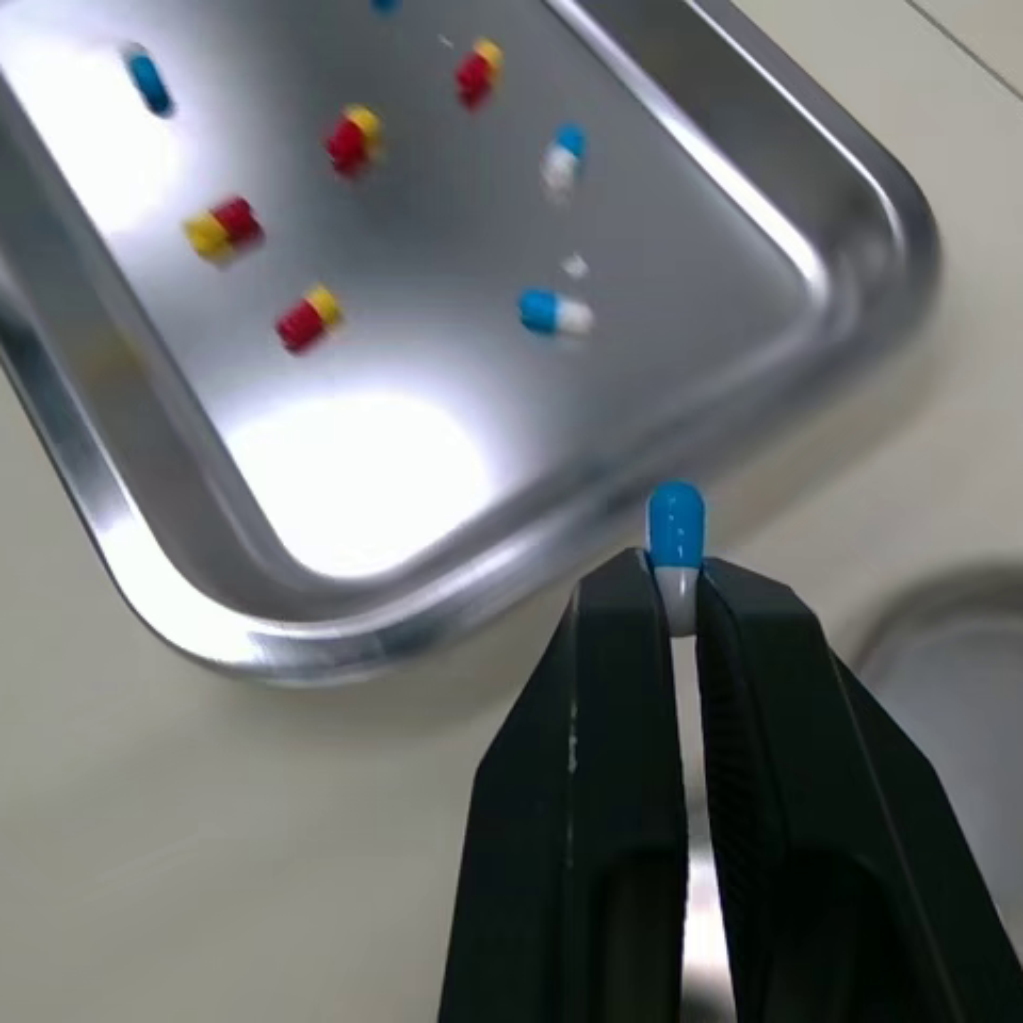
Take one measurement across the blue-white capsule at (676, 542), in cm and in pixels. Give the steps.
Real size ≈ 2.0 cm
Opposite edges: (676, 482), (676, 636)
Apparent size = 636 − 482 = 154 px
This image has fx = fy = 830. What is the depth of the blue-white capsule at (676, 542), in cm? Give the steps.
Distance from the camera = focal length × real size / apparent size = 830 × 2.0 / 154 = 10.8 cm
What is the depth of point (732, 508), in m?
0.197
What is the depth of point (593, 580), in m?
0.091
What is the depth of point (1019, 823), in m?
0.175
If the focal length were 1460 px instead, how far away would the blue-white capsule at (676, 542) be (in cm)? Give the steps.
Distance from the camera = focal length × real size / apparent size = 1460 × 2.0 / 154 = 19.0 cm
